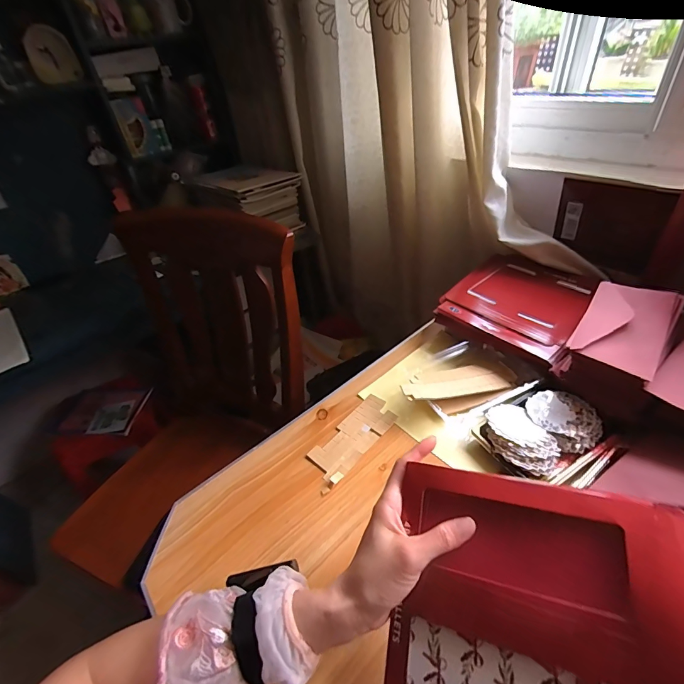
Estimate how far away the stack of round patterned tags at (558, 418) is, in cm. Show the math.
Edge pixels: (538, 391), (594, 447)
Real span ≈ 10.6 cm
Apparent span = √((594 - 538)² + (447 - 391)²) = 79 px
Focal length ≈ 370 px
Depth = focal length × real span / apparent span = 370 × 10.6 / 79 = 49.6 cm
